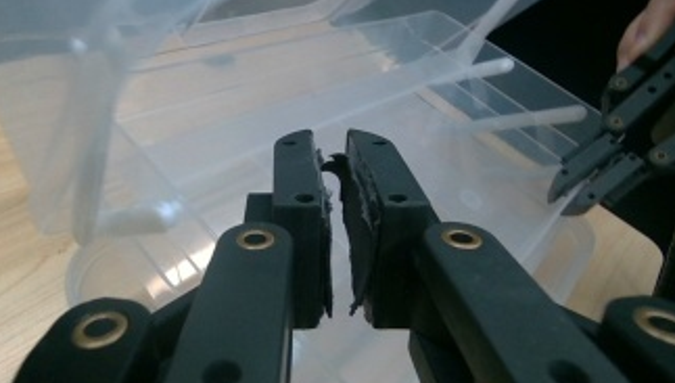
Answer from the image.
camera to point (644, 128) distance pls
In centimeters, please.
24.7
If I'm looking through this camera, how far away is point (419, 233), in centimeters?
8.6
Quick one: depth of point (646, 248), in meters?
0.542
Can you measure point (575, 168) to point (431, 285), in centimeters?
19.3
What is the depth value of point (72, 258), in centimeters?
30.7
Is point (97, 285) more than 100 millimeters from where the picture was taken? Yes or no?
yes
